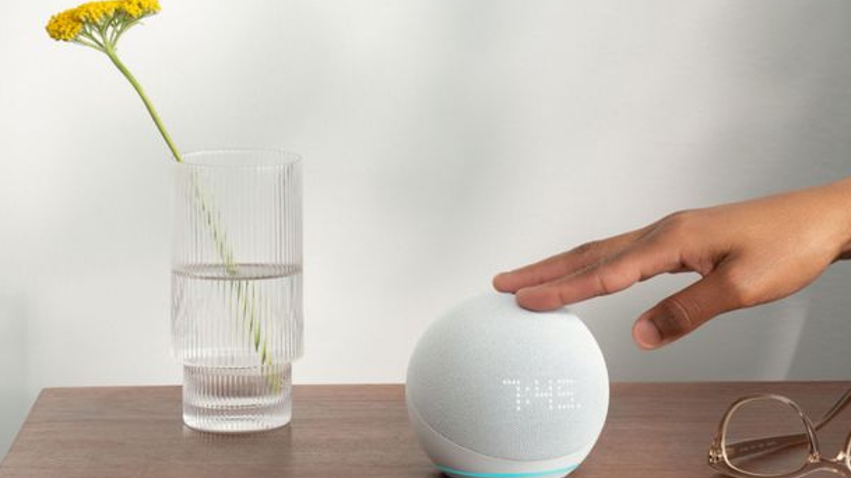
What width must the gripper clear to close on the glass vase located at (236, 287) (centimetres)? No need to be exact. 6cm.
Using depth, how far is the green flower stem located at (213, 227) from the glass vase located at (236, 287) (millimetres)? 32mm.
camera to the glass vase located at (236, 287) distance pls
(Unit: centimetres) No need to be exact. 130cm.
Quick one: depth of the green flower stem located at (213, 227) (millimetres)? 1295mm.
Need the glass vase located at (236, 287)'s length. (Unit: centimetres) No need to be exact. 14cm.
